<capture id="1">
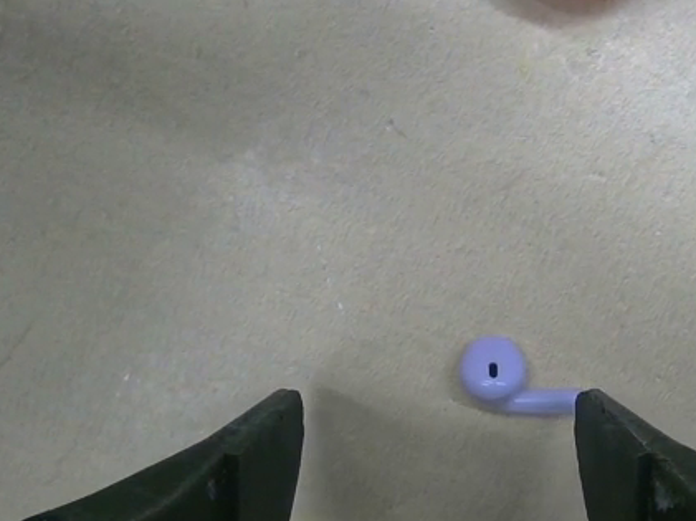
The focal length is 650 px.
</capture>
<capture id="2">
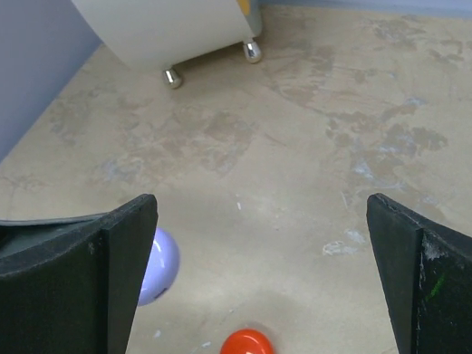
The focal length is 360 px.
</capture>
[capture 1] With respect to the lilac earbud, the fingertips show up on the left side of the frame.
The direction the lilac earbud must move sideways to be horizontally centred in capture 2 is right.
